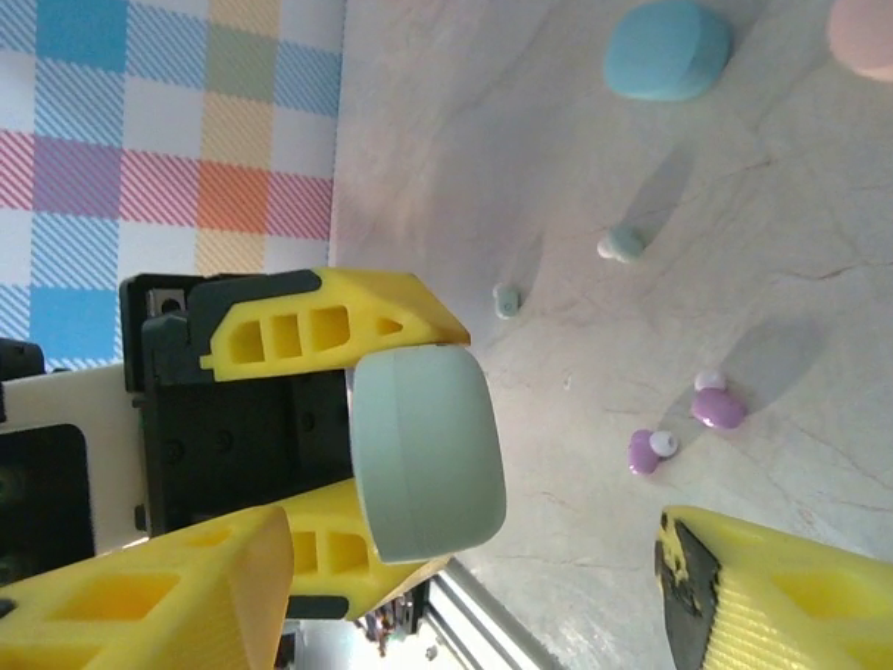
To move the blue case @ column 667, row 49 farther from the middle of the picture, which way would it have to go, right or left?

Right

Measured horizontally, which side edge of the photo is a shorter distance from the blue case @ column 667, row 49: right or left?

Right

